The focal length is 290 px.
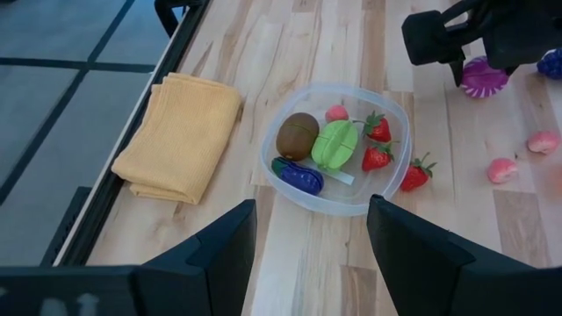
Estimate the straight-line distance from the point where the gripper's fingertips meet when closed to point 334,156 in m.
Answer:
0.24

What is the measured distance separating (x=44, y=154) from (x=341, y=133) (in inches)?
72.11

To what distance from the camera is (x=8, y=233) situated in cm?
132.8

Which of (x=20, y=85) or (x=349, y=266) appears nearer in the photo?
(x=349, y=266)

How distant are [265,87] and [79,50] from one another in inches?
85.74

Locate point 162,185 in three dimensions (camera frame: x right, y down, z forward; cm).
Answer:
(-15.3, 3.1, 36.0)

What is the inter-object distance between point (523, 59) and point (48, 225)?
1.75m

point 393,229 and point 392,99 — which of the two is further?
point 392,99

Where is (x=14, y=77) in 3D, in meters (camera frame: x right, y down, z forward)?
(-1.843, -0.570, 1.928)

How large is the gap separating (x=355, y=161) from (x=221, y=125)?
0.644ft

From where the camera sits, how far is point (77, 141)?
156.1cm

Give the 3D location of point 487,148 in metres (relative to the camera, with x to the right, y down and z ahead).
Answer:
(0.266, -0.016, 0.367)

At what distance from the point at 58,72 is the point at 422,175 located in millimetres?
2373

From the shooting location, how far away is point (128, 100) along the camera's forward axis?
5.462 ft

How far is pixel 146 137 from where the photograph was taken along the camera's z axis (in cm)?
40.3

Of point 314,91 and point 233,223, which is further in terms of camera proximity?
point 314,91

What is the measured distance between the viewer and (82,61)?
192.2cm

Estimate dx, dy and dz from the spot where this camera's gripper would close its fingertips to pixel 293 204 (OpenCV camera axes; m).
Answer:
(0.003, 0.036, 0.255)

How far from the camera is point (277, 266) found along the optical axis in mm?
332

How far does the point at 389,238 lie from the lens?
8.6cm

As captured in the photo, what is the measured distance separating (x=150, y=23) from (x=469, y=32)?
223.6cm

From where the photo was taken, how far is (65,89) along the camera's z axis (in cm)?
179.4

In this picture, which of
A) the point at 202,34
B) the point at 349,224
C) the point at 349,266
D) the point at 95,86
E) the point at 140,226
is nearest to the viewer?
the point at 349,266

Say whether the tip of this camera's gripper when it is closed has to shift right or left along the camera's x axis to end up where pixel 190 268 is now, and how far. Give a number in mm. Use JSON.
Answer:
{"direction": "left", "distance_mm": 29}

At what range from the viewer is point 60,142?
1575mm

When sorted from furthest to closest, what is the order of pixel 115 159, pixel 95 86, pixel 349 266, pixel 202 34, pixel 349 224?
pixel 95 86 > pixel 202 34 > pixel 115 159 > pixel 349 224 > pixel 349 266

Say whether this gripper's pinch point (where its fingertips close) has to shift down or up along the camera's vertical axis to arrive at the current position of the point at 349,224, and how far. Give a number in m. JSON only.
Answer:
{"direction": "down", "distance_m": 0.058}
